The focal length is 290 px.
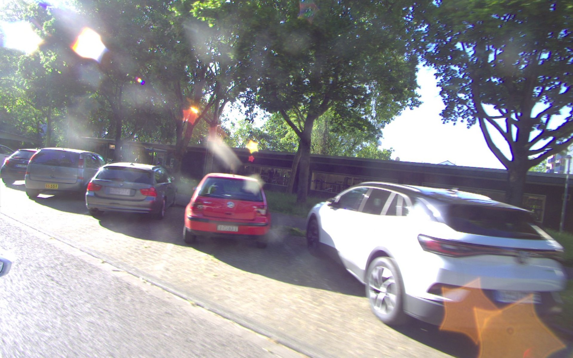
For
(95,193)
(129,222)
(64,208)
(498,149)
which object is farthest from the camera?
(498,149)

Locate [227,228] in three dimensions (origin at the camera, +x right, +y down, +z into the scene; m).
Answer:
(-1.11, 0.75, 5.46)

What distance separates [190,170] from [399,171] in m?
23.3

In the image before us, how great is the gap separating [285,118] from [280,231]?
3841 millimetres

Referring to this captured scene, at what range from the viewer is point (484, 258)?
9.14 ft

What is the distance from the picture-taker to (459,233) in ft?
9.37

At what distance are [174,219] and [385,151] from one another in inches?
2352

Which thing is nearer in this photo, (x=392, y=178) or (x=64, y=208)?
(x=64, y=208)

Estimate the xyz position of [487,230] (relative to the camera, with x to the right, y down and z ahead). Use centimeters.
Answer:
(204, 43, 300)

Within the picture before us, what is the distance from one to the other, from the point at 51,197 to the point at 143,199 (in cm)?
532

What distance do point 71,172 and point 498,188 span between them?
80.0 ft

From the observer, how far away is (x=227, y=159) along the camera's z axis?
32.2 m

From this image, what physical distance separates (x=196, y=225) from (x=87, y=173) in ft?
21.8

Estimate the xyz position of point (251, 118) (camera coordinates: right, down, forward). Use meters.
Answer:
(-2.65, -4.78, 21.42)

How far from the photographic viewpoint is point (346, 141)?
51.2 metres

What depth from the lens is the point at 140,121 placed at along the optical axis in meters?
25.9

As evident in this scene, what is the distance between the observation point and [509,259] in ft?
9.21

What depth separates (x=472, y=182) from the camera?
21.4 m

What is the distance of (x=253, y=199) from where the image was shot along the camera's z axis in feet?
19.0

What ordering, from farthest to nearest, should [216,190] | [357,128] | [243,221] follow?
[357,128], [216,190], [243,221]

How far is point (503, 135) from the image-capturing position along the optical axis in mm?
9498

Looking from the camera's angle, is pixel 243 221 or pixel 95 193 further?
pixel 95 193
